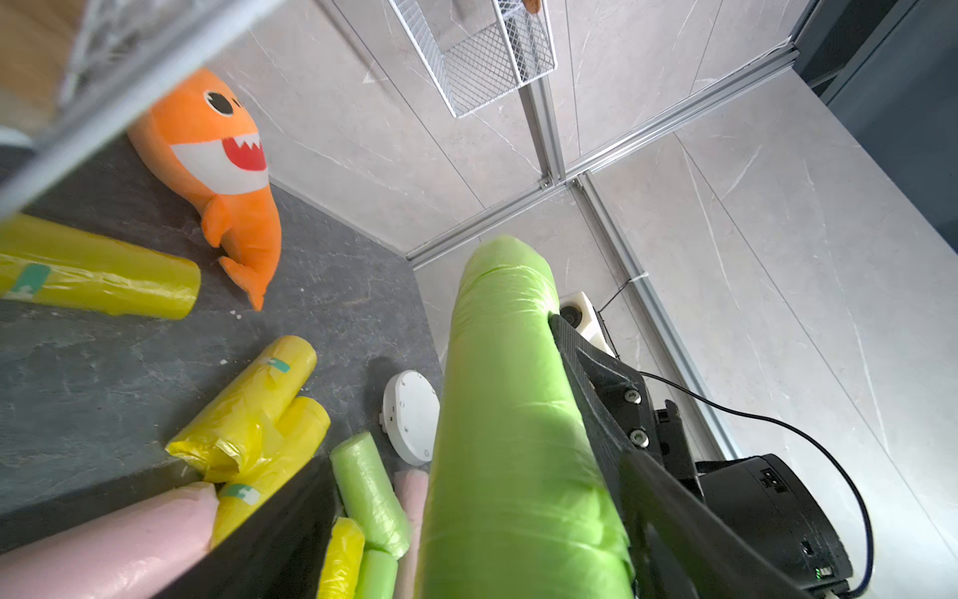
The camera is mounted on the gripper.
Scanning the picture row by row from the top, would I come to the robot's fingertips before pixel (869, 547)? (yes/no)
Yes.
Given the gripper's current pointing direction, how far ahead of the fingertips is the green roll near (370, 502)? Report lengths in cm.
Still 17.2 centimetres.
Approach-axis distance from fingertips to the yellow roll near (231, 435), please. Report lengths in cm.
12.1 centimetres.
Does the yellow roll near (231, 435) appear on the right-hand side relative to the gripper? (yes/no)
no
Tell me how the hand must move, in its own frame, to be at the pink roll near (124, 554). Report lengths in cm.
It's 20.2 centimetres left, 12.6 centimetres down and 4.4 centimetres forward in the gripper's frame.
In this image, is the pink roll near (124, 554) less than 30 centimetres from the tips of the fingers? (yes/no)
yes
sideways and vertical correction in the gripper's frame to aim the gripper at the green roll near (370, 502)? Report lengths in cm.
Move 12.1 centimetres left and 28.6 centimetres down.
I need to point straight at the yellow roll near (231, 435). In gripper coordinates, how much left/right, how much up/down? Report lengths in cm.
Move 19.2 centimetres left and 12.6 centimetres down.
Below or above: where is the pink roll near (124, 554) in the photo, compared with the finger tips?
In the photo, the pink roll near (124, 554) is below the finger tips.
